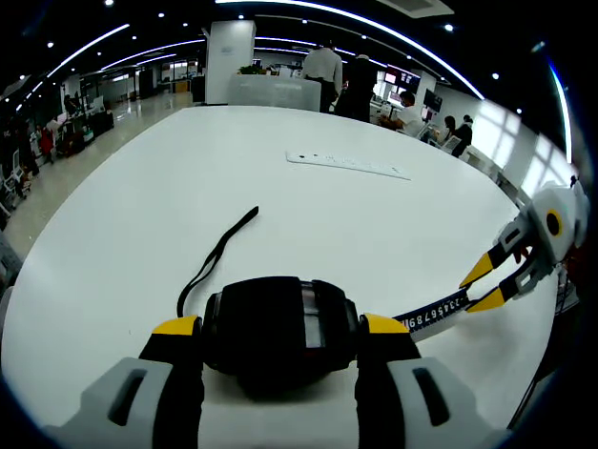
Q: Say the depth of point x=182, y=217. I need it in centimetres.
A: That's 21.1cm.
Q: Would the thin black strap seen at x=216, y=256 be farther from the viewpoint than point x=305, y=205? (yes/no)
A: no
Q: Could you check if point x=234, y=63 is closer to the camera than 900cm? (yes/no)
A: yes
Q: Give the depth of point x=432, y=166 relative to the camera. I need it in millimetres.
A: It's 590mm away.
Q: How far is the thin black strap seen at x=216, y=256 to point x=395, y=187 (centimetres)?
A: About 35.2cm.
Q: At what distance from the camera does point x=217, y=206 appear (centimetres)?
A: 23.6cm, roughly.
